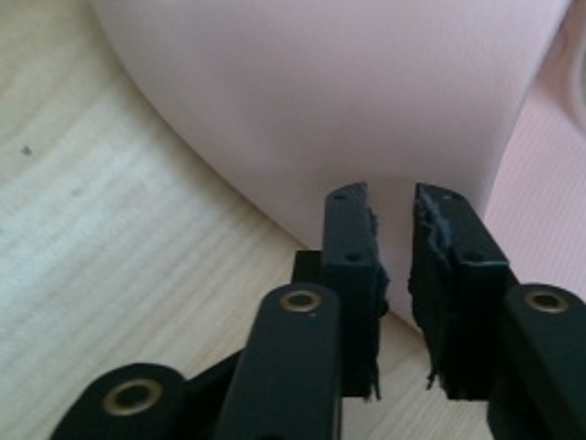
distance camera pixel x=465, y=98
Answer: 9.1 cm.
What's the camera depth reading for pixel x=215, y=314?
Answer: 13.7 cm.
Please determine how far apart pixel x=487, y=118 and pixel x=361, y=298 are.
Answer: 4.4 cm.
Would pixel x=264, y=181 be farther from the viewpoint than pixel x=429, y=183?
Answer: Yes.
